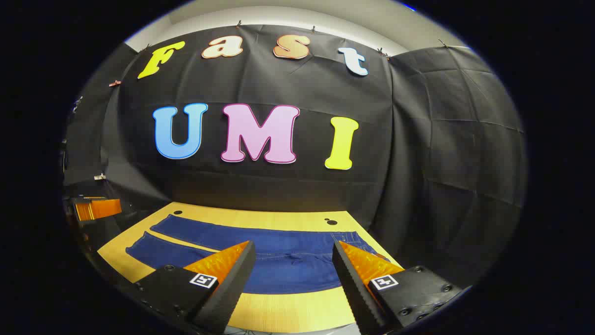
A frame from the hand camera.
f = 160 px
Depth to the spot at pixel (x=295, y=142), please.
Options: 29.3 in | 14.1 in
29.3 in
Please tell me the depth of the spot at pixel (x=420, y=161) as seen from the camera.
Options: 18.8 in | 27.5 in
27.5 in
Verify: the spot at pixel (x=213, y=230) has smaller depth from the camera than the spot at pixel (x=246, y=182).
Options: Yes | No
Yes
